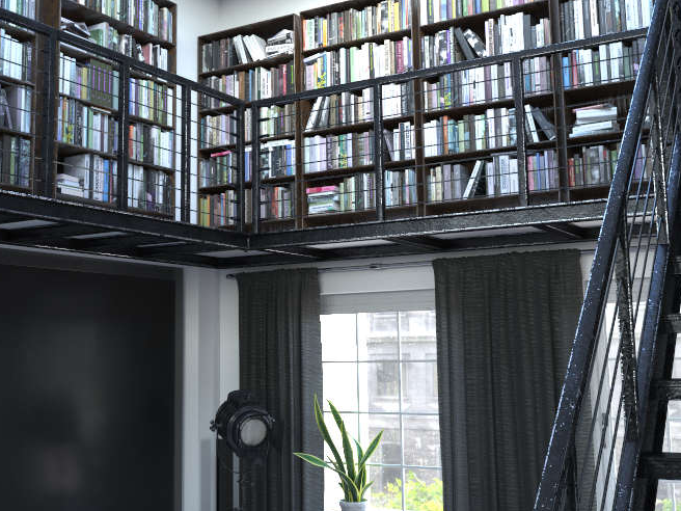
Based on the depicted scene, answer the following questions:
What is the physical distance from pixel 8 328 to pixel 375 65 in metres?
2.81

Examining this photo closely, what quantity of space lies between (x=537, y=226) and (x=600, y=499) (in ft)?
5.73

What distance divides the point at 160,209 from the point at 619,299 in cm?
414

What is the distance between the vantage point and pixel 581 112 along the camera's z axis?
5295 mm

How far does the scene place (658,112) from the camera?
280 cm

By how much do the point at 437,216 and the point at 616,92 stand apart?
55.1 inches

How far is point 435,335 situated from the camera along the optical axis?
20.0 ft

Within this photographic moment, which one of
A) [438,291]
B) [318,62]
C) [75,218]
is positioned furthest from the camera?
[318,62]

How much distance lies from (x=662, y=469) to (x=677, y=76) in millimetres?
1563

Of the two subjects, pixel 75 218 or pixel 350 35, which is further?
pixel 350 35

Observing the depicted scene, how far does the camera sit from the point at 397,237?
5.12 m

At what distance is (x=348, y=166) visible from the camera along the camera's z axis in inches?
239

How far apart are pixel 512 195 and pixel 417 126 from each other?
803 mm

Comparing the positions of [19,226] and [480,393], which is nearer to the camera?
[19,226]

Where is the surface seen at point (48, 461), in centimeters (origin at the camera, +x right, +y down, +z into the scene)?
(-173, 122, 547)

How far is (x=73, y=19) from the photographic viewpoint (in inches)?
219

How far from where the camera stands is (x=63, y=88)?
5.23 m

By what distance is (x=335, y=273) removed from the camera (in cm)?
635

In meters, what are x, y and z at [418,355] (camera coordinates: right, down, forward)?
(0.52, 0.66, 6.14)

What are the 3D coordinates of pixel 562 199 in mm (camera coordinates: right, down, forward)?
(1278, -322, 5332)

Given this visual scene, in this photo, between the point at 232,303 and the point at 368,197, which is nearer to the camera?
the point at 368,197

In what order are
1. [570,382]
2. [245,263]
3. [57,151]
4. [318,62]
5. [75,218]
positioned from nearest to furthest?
[570,382]
[75,218]
[57,151]
[318,62]
[245,263]

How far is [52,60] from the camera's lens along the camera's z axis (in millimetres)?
4297
